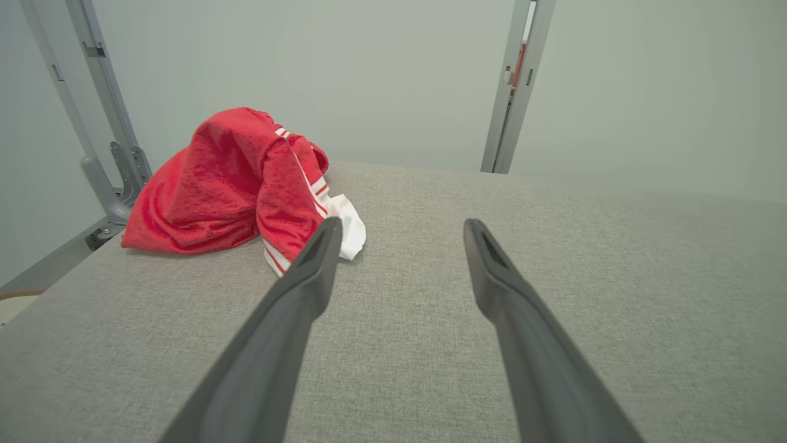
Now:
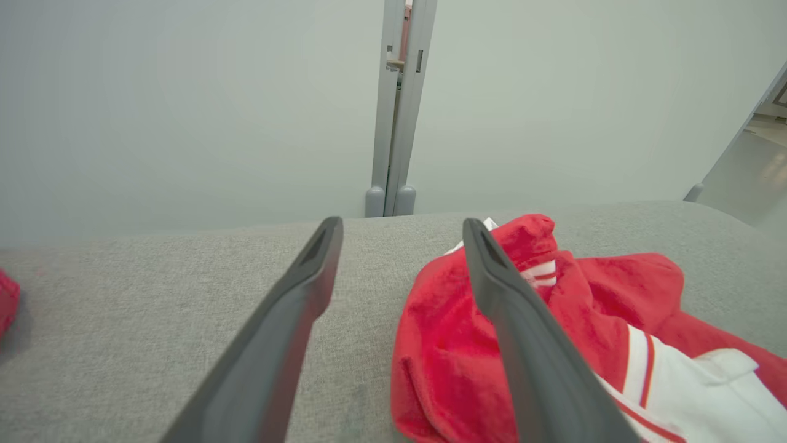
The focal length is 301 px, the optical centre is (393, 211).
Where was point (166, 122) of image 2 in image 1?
[355, 115]
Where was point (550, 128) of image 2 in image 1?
[644, 132]
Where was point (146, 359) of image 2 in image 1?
[387, 193]
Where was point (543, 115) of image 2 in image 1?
[637, 120]
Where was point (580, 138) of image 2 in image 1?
[676, 144]
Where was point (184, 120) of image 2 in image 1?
[365, 114]
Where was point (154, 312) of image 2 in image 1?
[384, 182]
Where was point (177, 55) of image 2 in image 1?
[371, 73]
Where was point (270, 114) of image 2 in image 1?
[419, 112]
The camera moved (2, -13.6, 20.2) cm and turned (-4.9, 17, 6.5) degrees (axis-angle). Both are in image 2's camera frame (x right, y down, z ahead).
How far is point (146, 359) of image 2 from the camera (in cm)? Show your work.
Match in image 1: (387, 193)
Lens distortion: too large to triangulate
Depth ≈ 17.0 cm
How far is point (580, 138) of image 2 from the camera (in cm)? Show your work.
Match in image 1: (676, 144)
Lens distortion: too large to triangulate
Depth ≈ 65.3 cm
